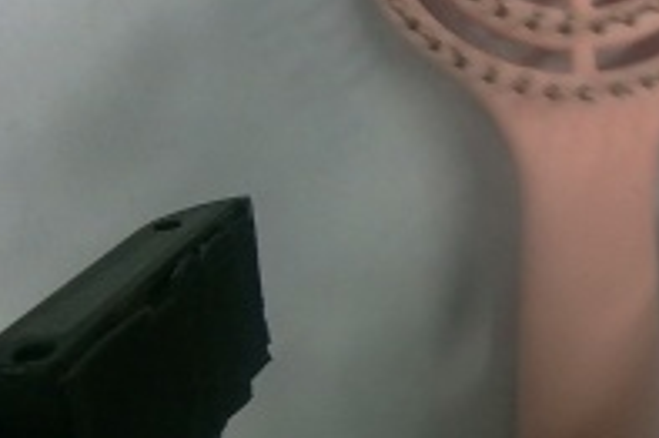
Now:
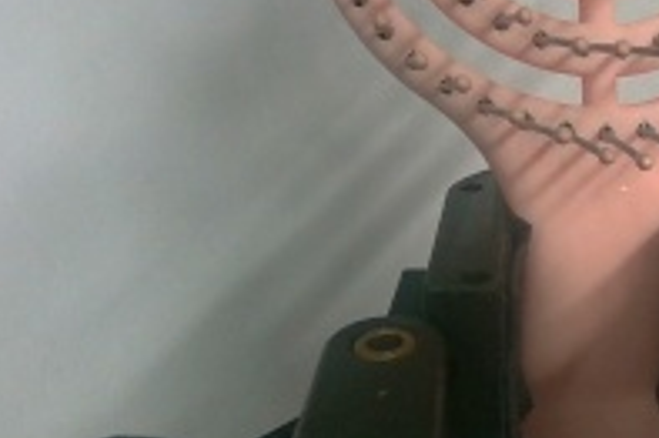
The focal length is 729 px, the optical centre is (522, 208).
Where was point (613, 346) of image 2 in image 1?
moved
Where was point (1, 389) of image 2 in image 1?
out of view
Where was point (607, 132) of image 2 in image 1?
moved
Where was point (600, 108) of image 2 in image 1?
moved
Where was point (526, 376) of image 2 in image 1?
moved
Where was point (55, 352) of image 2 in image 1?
out of view
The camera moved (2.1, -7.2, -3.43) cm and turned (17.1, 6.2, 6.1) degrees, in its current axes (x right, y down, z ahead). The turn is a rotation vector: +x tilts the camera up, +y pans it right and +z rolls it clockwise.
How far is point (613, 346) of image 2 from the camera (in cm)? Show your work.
Match in image 1: it moved, so can't triangulate
Depth by eye ≈ 9.3 cm
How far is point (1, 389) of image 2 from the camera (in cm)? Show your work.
Match in image 1: out of view, so can't triangulate
Depth by eye ≈ 16.2 cm
